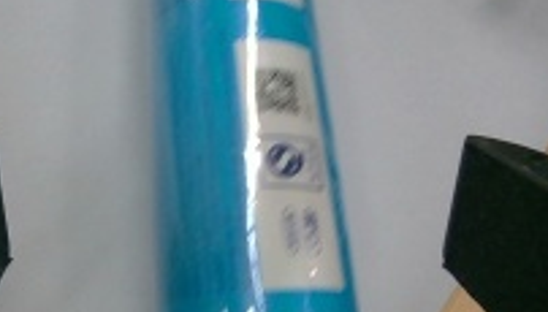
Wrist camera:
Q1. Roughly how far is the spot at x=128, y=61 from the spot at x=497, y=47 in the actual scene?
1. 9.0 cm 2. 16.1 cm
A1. 2. 16.1 cm

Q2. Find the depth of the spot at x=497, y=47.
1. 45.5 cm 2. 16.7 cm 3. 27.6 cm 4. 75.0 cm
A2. 3. 27.6 cm

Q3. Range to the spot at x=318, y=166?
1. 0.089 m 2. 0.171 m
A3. 2. 0.171 m

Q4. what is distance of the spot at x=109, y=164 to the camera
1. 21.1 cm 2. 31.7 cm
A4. 1. 21.1 cm

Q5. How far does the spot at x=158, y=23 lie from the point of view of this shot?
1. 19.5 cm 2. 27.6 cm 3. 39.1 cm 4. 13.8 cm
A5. 1. 19.5 cm

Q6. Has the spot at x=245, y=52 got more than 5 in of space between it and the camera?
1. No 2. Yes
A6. 2. Yes

